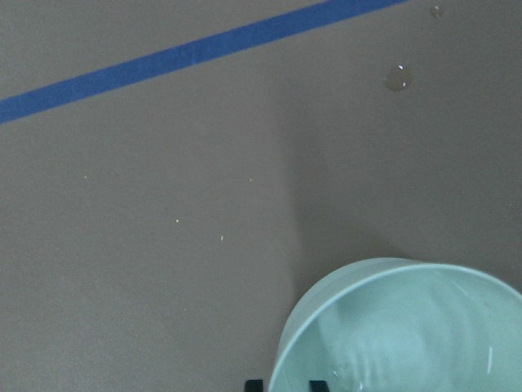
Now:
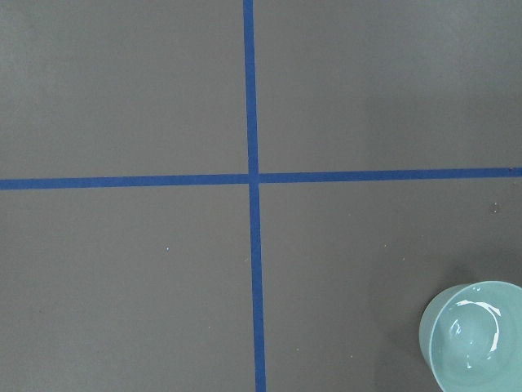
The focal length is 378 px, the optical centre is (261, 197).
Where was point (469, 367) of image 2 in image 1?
out of view
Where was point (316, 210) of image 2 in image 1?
[22, 183]
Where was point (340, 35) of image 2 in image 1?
out of view
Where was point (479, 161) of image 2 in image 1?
out of view
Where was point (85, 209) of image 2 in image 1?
out of view
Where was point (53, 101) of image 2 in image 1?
out of view
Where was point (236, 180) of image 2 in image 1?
out of view
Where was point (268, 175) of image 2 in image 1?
out of view
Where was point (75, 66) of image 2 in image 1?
out of view
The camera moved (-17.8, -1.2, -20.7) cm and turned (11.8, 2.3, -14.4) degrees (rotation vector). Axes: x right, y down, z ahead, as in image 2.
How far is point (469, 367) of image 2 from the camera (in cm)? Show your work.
Match in image 1: out of view, so can't triangulate
Depth by eye ≈ 38.3 cm
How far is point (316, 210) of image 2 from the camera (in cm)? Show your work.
Match in image 1: (22, 183)
Lens distortion: small
With the camera's turn undone = (22, 183) rotated by (-11.8, -2.3, 14.4) degrees = (3, 198)
Parallax in x = 3 − 316 = -313 px
Pixels from centre = 3 − 261 = -258 px
Depth = (focal length × move right − pixels from centre × move ahead) ÷ parallax = (378 × (-17.8) − (-258) × (-20.7)) ÷ (-313) = (-6728.4 − 5340.6) ÷ (-313) = -12069 ÷ (-313) = 38.6 cm
